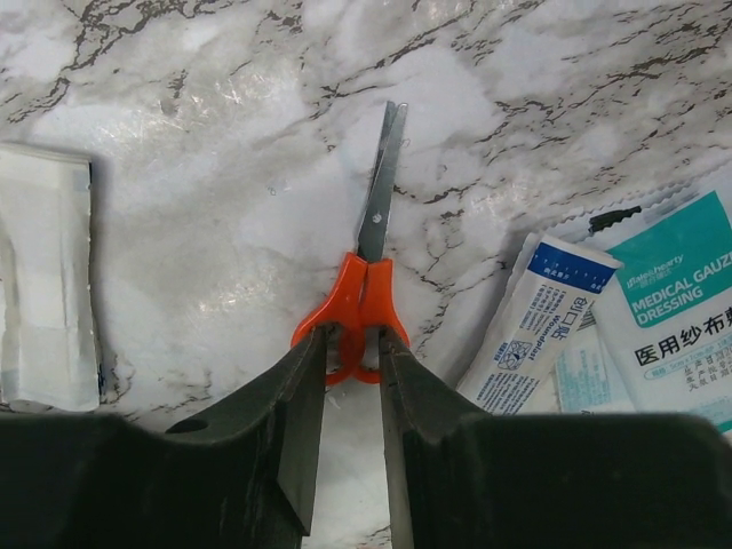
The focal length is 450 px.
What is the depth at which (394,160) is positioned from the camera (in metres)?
0.13

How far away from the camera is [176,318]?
0.15 meters

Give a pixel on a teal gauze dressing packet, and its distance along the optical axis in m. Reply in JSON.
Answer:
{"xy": [669, 309], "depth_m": 0.143}

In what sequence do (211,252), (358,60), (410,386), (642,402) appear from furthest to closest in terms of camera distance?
(642,402)
(211,252)
(358,60)
(410,386)

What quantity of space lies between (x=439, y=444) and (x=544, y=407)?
145 millimetres

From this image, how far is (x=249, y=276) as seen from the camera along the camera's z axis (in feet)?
0.47

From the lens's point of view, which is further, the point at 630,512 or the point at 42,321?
the point at 42,321

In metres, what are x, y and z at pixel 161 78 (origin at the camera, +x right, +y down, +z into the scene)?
(-0.056, -0.054, 0.119)

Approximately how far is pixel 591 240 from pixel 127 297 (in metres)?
0.15

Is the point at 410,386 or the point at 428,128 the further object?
the point at 428,128

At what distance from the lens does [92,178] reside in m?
0.13

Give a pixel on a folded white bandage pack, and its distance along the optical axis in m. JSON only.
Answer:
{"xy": [46, 275], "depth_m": 0.130}

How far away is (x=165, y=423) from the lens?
16.5cm

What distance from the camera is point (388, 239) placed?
0.455 ft

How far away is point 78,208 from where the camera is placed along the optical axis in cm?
12.5

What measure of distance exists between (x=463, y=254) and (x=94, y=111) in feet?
0.37

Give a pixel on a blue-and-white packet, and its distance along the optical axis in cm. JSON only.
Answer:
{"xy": [532, 326], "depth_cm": 13.7}

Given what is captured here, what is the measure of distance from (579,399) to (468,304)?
0.06 m

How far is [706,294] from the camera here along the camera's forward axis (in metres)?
0.14

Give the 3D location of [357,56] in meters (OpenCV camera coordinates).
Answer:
(-0.003, -0.059, 0.118)
